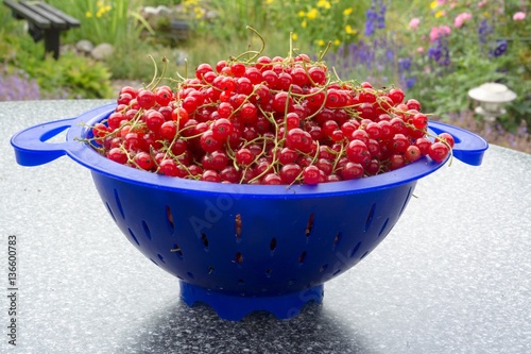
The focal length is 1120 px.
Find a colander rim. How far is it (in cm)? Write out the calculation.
Location: (203, 186)
Opposite edges: (66, 151), (435, 170)
Span in the image = sqrt((435 - 66)^2 + (170 - 151)^2) = 369 px
Real span: about 20.1 cm
Depth = focal length * real span / span in the image = 1120 * 20.1 / 369 = 61.0 cm
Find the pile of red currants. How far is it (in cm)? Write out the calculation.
Location: (266, 124)
Opposite edges: (97, 124), (450, 137)
Span in the image = sqrt((450 - 97)^2 + (137 - 124)^2) = 353 px
Real span: about 20.4 cm
Depth = focal length * real span / span in the image = 1120 * 20.4 / 353 = 64.7 cm
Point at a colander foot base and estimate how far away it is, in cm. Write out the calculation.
Location: (251, 303)
Opposite edges: (183, 300), (321, 301)
Span in the image = sqrt((321 - 183)^2 + (301 - 300)^2) = 138 px
Real span: about 8.3 cm
Depth = focal length * real span / span in the image = 1120 * 8.3 / 138 = 67.4 cm
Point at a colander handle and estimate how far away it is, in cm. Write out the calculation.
Location: (38, 142)
Opposite edges: (15, 155), (76, 119)
Span in the image = sqrt((76 - 15)^2 + (155 - 119)^2) = 71 px
Real span: about 4.3 cm
Depth = focal length * real span / span in the image = 1120 * 4.3 / 71 = 67.8 cm
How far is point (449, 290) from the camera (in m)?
0.719
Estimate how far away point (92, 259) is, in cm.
74.3
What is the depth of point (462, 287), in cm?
72.4
